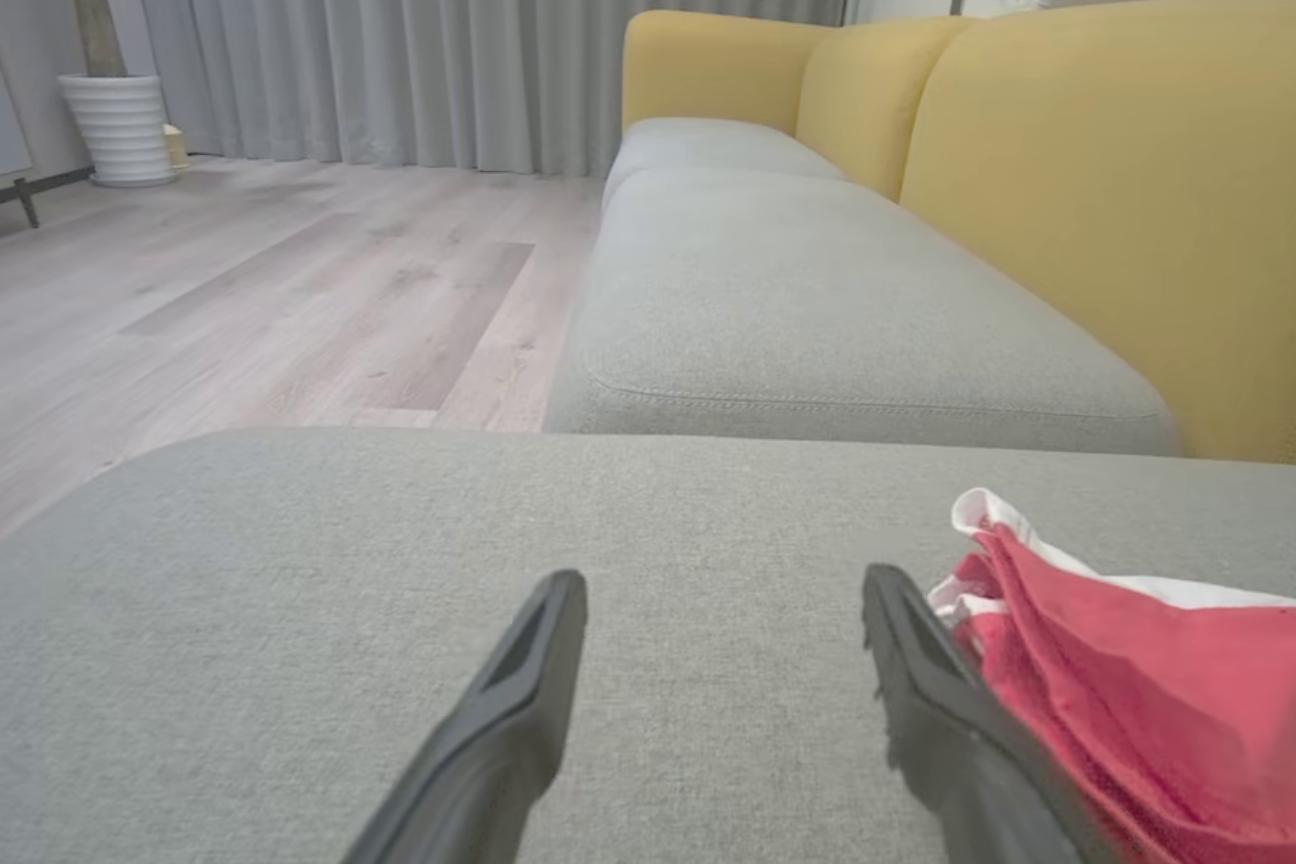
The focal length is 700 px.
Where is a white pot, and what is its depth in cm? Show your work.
Position in the image: (116, 105)
Edges: (82, 135), (164, 120)
Apparent size = √((164 − 82)² + (135 − 120)²) = 83 px
Physical size ≈ 28.3 cm
Distance = focal length × physical size / apparent size = 700 × 28.3 / 83 = 238.7 cm
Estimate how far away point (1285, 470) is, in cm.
43.6
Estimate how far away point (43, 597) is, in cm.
26.3
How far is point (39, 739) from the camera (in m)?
0.206
